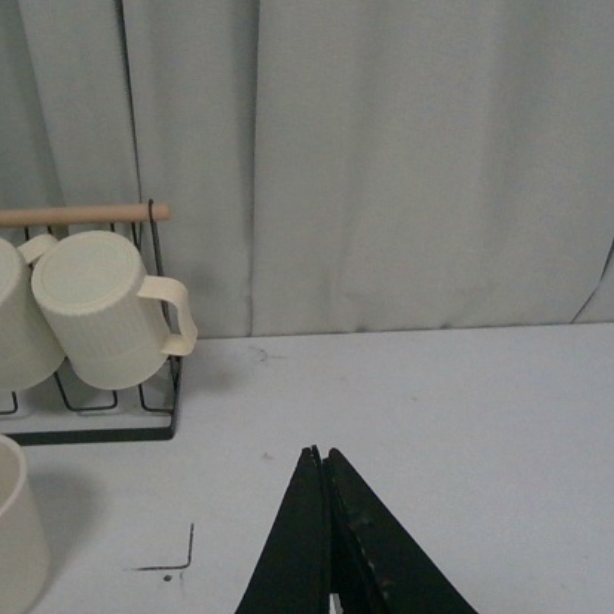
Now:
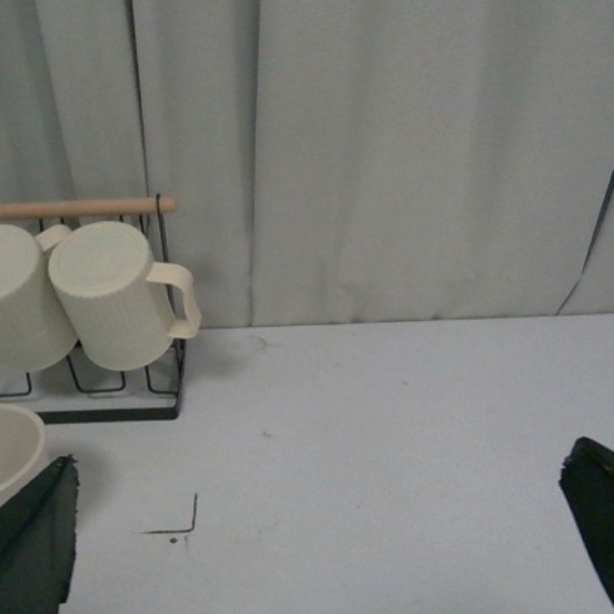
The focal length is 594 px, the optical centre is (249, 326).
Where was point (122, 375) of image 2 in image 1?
[114, 393]
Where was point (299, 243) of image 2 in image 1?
[302, 250]
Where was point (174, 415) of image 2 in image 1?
[169, 435]
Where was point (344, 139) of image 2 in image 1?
[350, 140]
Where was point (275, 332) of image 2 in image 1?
[276, 342]
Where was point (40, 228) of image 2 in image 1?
[26, 236]
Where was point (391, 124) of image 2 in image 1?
[400, 124]
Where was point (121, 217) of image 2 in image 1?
[111, 225]
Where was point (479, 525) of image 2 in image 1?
[498, 560]
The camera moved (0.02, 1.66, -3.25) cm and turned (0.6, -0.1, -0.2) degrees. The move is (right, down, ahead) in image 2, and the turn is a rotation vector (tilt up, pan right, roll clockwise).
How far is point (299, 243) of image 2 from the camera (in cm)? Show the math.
Match in image 1: (302, 250)
Lens distortion: small
Without the rotation = (302, 250) rotated by (-0.6, 0.1, 0.2) degrees = (303, 256)
Shift in y = 256 - 243 = 13 px
Pixels from centre = 256 - 326 = -70 px
Depth = (focal length × move down - pixels from centre × move ahead) / shift = (594 × 1.66 - (-70) × (-3.25)) / 13 = (986.04 - 227.5) / 13 = 758.54 / 13 = 58.3 cm
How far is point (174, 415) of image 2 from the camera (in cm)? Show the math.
Match in image 1: (169, 435)
Lens distortion: small
Without the rotation = (169, 435) rotated by (-0.6, 0.1, 0.2) degrees = (170, 441)
Shift in y = 441 - 415 = 26 px
Pixels from centre = 441 - 326 = 115 px
Depth = (focal length × move down - pixels from centre × move ahead) / shift = (594 × 1.66 - 115 × (-3.25)) / 26 = (986.04 - (-373.75)) / 26 = 1359.79 / 26 = 52.3 cm
